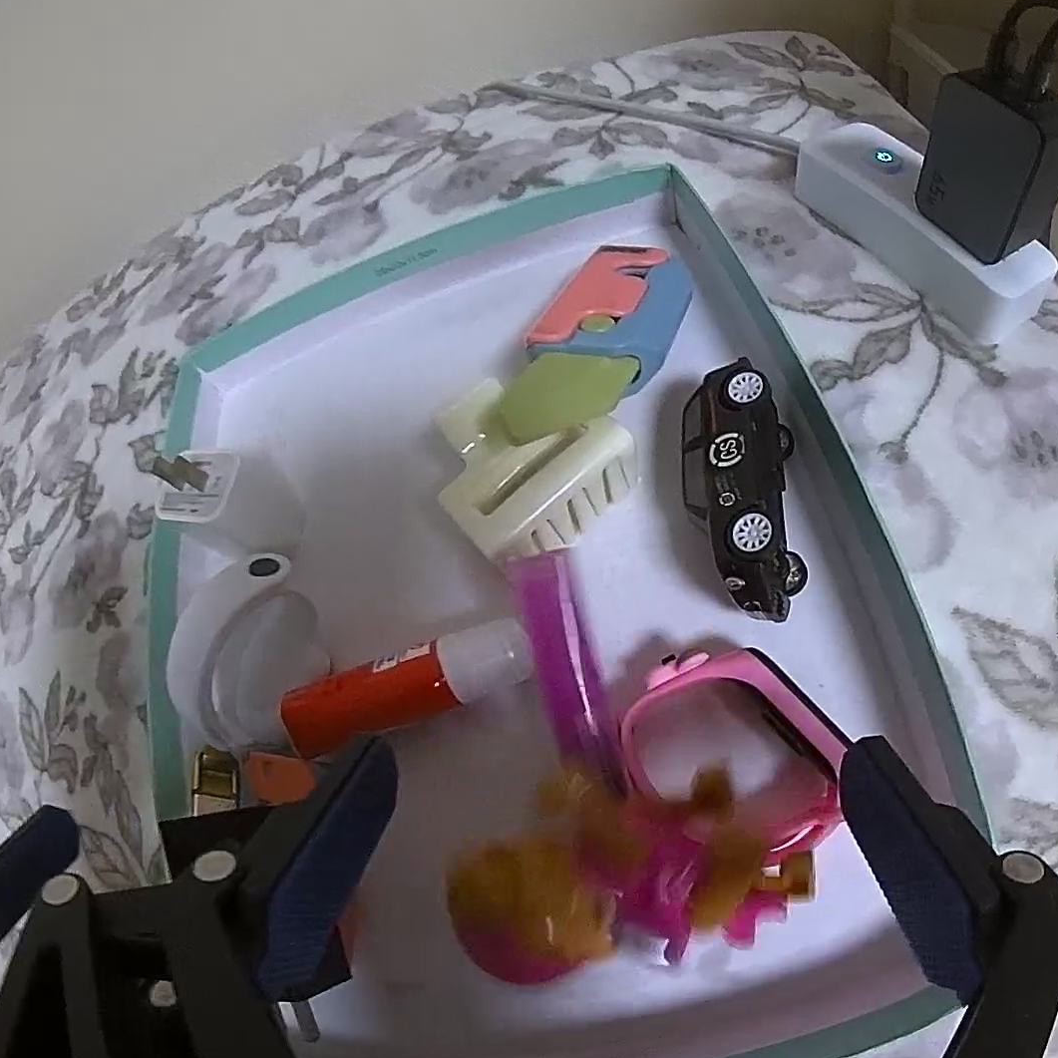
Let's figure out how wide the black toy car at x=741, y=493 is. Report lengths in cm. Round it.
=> Roughly 3 centimeters
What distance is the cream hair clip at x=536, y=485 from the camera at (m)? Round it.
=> Roughly 0.16 meters
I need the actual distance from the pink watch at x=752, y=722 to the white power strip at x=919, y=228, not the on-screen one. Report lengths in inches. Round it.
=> Roughly 7 inches
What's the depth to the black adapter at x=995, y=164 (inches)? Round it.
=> Roughly 5 inches
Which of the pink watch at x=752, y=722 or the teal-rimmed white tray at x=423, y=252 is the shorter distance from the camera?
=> The pink watch
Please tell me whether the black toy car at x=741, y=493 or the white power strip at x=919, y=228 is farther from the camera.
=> The white power strip
